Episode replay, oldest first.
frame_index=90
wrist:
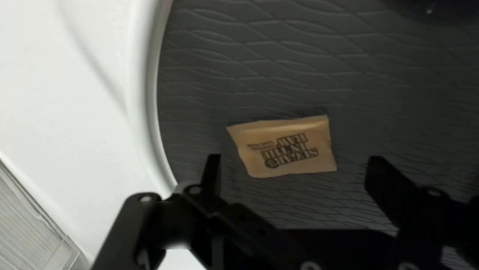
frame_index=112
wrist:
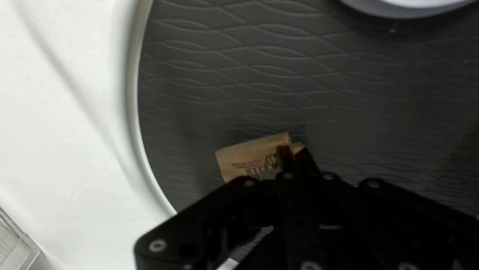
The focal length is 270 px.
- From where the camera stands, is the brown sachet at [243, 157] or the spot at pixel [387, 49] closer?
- the spot at pixel [387, 49]
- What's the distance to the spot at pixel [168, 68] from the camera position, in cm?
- 15 cm
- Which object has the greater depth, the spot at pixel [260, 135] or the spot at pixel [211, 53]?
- the spot at pixel [260, 135]
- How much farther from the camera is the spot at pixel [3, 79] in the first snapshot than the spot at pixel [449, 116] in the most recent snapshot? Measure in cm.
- 6 cm
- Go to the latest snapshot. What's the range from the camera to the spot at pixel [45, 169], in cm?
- 24 cm
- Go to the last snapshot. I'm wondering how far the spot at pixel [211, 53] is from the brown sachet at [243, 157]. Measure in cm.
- 6 cm
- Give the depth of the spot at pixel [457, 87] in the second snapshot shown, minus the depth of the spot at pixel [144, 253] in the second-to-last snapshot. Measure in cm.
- 5 cm
